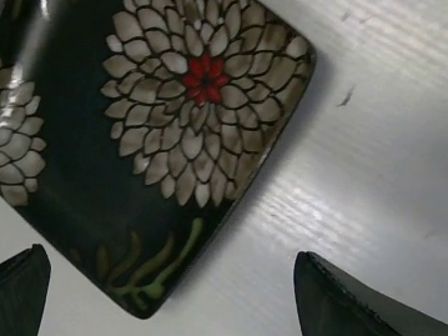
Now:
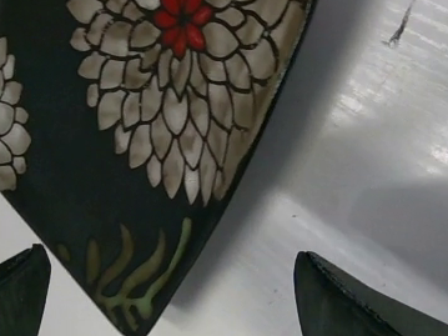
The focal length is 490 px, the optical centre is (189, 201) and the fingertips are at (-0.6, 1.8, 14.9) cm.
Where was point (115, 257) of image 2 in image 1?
[124, 256]
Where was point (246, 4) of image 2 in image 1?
[256, 76]
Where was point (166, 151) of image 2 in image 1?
[181, 171]
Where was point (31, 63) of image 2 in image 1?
[57, 103]
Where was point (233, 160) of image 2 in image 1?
[244, 173]
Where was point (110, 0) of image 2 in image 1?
[144, 64]
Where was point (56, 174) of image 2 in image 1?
[69, 192]
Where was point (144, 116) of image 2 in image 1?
[163, 146]
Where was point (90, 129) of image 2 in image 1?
[110, 155]
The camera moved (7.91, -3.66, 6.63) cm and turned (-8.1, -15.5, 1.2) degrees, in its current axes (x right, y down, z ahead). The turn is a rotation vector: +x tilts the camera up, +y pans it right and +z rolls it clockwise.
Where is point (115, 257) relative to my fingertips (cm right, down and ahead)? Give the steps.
Same point in image 1: (124, 256)
Lens distortion: small
Without the rotation = (124, 256) rotated by (8.1, 15.5, -1.2) degrees = (258, 186)
Shift in x = 258 - 115 = 143 px
Pixels from centre = 258 - 189 = 69 px
Depth = (focal length * move right - pixels from centre * move ahead) / shift = (490 * 7.91 - 69 * 6.63) / 143 = (3875.9 - 457.47) / 143 = 3418.43 / 143 = 23.9 cm
Right of the camera = (x - centre x) * depth / focal length = (115 - 189) * 23.9 / 490 = -3.6 cm
Down from the camera = (y - centre y) * depth / focal length = (257 - 201) * 23.9 / 490 = 2.7 cm
Offset = (right, down, depth) - fingertips = (-3.6, 2.7, 23.9) - (-0.6, 1.8, 14.9) = (-3.0, 0.9, 9.0) cm
Between the fingers? no
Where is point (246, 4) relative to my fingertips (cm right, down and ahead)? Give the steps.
Same point in image 1: (256, 76)
Lens distortion: small
Without the rotation = (256, 76) rotated by (8.1, 15.5, -1.2) degrees = (404, -18)
Shift in x = 404 - 246 = 158 px
Pixels from centre = 404 - 189 = 215 px
Depth = (focal length * move right - pixels from centre * move ahead) / shift = (490 * 7.91 - 215 * 6.63) / 158 = (3875.9 - 1425.45) / 158 = 2450.45 / 158 = 15.5 cm
Right of the camera = (x - centre x) * depth / focal length = (246 - 189) * 15.5 / 490 = 1.8 cm
Down from the camera = (y - centre y) * depth / focal length = (4 - 201) * 15.5 / 490 = -6.2 cm
Offset = (right, down, depth) - fingertips = (1.8, -6.2, 15.5) - (-0.6, 1.8, 14.9) = (2.4, -8.0, 0.6) cm
Between the fingers? no
